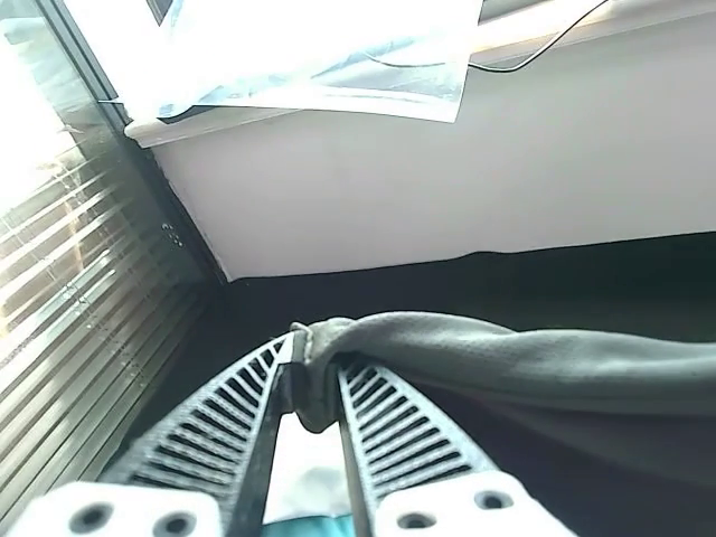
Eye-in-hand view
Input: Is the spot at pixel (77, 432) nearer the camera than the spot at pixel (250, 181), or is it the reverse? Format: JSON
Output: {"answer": "spot at pixel (77, 432)"}
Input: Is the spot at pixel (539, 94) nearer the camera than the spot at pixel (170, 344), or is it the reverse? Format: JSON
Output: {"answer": "spot at pixel (539, 94)"}
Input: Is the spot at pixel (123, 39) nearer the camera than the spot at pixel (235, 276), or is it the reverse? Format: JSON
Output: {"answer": "spot at pixel (123, 39)"}
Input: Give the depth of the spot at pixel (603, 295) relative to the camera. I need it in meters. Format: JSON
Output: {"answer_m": 0.544}
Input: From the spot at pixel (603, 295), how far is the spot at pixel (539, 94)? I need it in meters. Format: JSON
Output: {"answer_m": 0.221}
